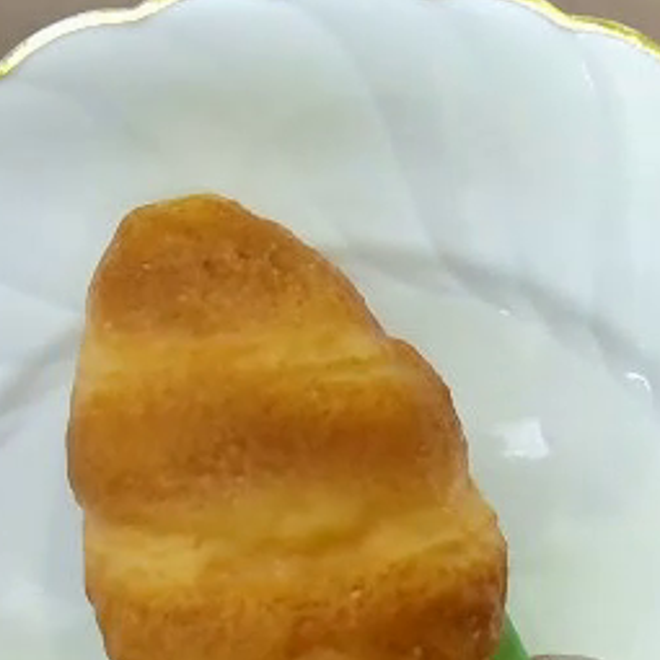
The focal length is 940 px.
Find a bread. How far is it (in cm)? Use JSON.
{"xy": [293, 550], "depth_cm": 10.2}
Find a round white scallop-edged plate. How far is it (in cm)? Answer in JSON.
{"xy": [650, 311], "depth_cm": 13.1}
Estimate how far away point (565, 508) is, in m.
0.141
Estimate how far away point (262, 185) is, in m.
0.127
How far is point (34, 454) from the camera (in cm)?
14.0
